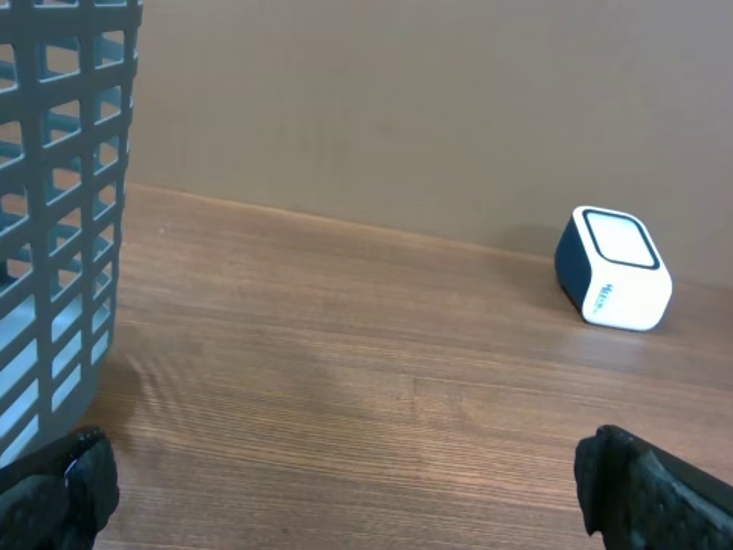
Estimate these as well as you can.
> Identify whichever of the spot at pixel (591, 425) and the spot at pixel (562, 86) lies farther from the camera.
spot at pixel (562, 86)
> Relative to the camera, is the spot at pixel (515, 445) farther off than the spot at pixel (613, 355)?
No.
> The spot at pixel (510, 394) — depth, in centimetres? Just the number.
39.7
> Give me the range from the camera to the spot at pixel (87, 397). (in centimetres) Just the number.
29.3
> Camera-to-spot at pixel (501, 287) range, in centimetres? Just the number.
55.5
